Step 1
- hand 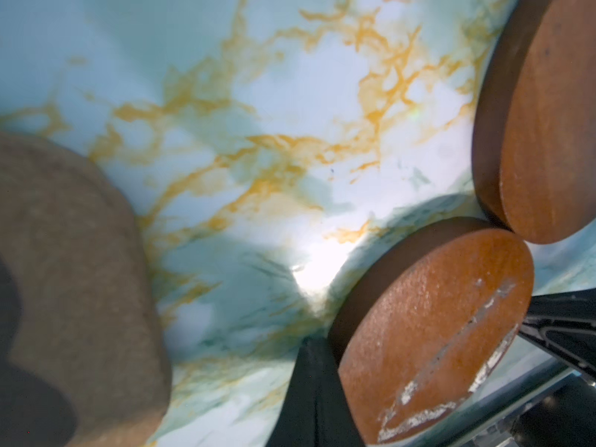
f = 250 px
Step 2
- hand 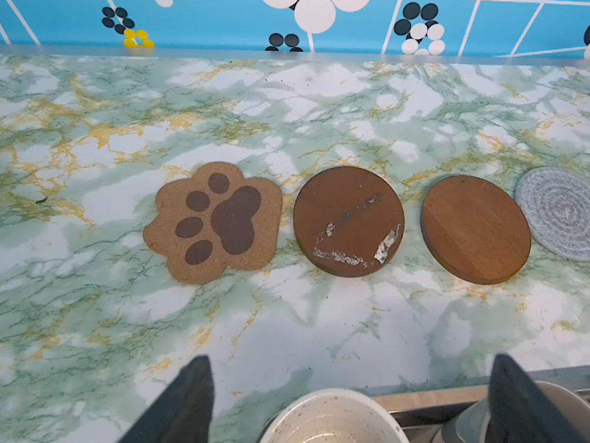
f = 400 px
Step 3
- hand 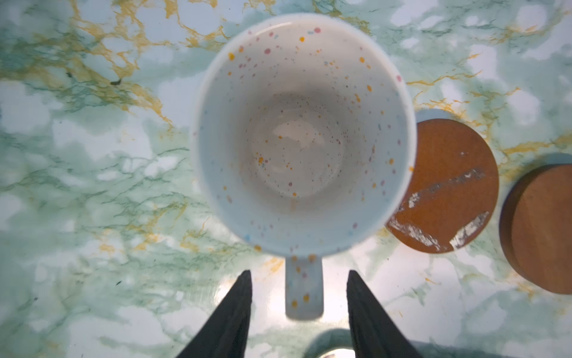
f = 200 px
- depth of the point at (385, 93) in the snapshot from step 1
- approx. 6.9 cm
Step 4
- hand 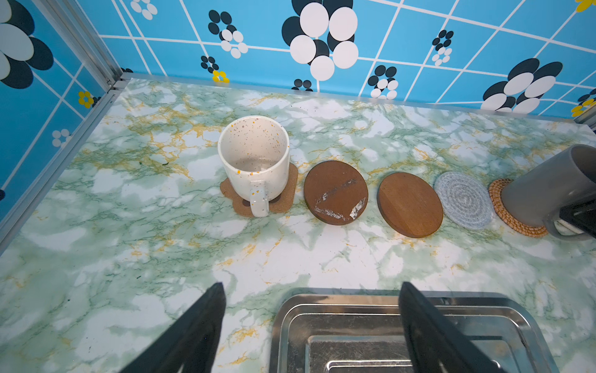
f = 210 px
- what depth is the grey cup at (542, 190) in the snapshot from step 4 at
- approx. 31.9 cm
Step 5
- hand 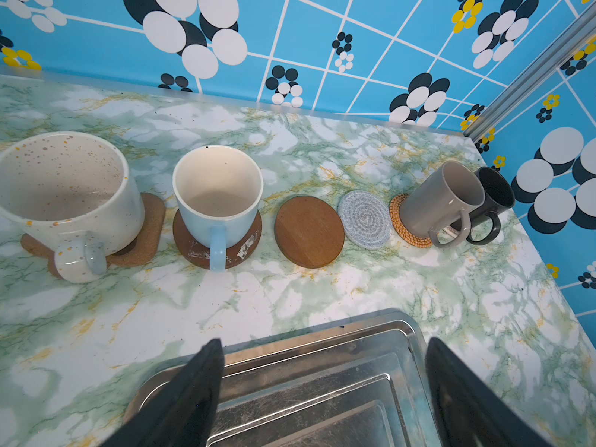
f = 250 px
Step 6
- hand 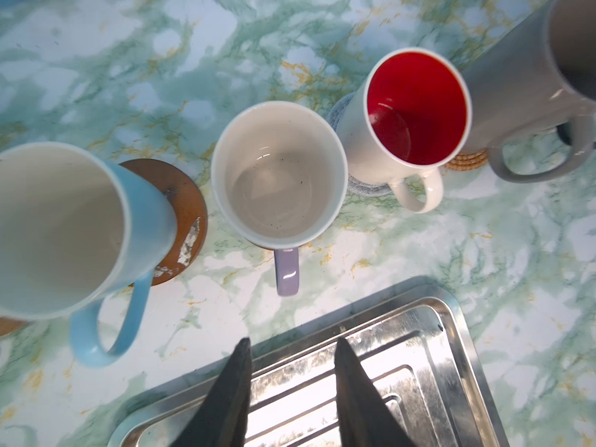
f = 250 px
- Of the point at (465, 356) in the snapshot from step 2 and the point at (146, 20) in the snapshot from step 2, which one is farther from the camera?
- the point at (146, 20) in the snapshot from step 2
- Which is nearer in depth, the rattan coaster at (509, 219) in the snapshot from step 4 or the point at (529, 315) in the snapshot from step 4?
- the point at (529, 315) in the snapshot from step 4
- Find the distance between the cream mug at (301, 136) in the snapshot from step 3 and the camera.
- approx. 16.6 cm
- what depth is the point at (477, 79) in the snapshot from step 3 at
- approx. 18.4 cm
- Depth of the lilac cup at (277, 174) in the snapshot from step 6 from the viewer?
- approx. 23.9 cm
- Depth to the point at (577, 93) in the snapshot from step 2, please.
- approx. 48.8 cm
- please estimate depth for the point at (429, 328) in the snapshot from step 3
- approx. 19.0 cm
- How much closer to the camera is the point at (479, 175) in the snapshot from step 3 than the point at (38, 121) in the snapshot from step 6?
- 5.0 cm
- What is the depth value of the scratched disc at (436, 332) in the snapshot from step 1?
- approx. 10.1 cm
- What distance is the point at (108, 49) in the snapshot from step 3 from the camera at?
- approx. 17.1 cm
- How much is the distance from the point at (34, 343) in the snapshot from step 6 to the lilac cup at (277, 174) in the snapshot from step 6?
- approx. 25.9 cm
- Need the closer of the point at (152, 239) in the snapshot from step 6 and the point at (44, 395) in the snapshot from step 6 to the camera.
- the point at (152, 239) in the snapshot from step 6
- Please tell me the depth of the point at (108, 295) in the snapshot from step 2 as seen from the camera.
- approx. 37.7 cm
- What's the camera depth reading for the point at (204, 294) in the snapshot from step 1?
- approx. 7.6 cm
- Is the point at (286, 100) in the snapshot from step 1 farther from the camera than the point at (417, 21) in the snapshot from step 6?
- no
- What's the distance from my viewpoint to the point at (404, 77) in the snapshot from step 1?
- approx. 6.9 cm
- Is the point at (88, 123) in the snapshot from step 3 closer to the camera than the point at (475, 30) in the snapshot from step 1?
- no
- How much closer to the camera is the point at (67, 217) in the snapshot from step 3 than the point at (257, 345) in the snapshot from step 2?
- 18.0 cm
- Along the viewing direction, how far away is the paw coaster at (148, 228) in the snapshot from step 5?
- approx. 32.7 cm
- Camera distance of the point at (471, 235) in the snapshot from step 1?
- approx. 8.6 cm
